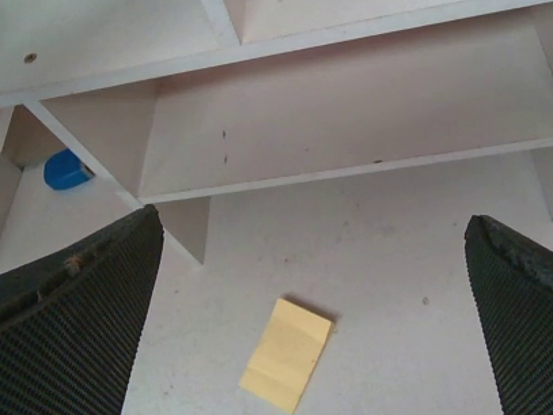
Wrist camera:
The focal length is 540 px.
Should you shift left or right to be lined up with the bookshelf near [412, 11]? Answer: Looks like right.
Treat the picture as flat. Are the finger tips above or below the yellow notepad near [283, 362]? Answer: The finger tips appear above the yellow notepad near [283, 362] in the picture.
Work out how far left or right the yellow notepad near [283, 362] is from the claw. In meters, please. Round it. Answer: Something like 0.03 meters to the left.
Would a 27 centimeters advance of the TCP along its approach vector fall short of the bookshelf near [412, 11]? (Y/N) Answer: N.
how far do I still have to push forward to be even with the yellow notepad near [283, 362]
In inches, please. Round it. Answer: 3 inches.
